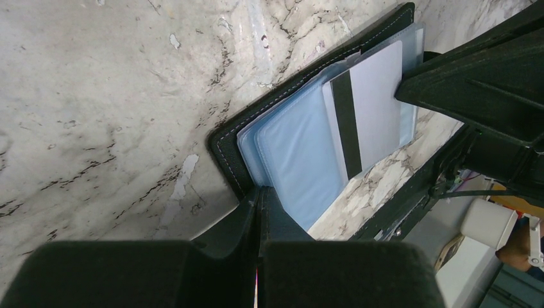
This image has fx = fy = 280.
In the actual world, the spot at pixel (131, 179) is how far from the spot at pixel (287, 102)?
roughly 3.0 in
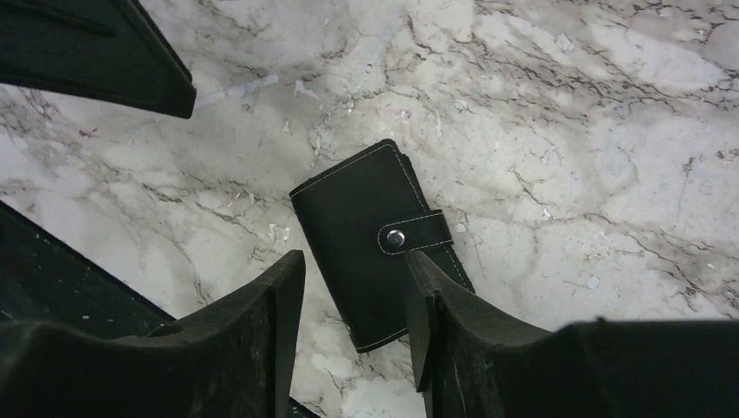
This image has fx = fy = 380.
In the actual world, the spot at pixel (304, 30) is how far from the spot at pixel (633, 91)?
roughly 7.8 in
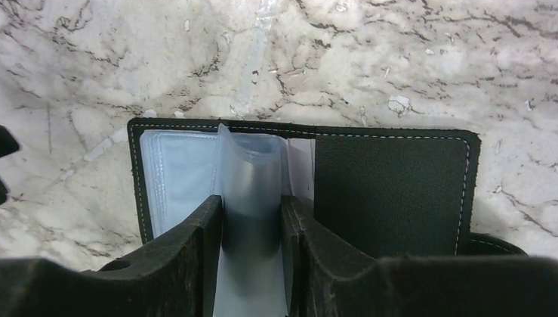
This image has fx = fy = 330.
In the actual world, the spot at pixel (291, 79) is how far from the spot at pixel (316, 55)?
roughly 0.6 in
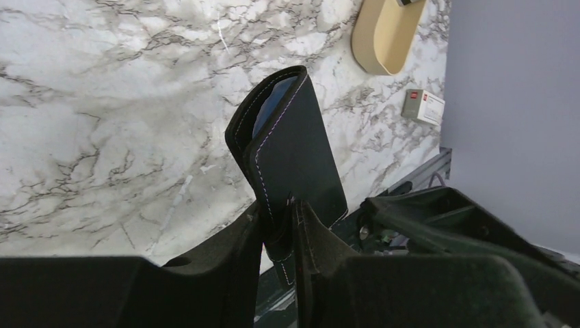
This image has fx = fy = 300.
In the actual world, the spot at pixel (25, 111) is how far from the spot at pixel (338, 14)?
roughly 14.3 in
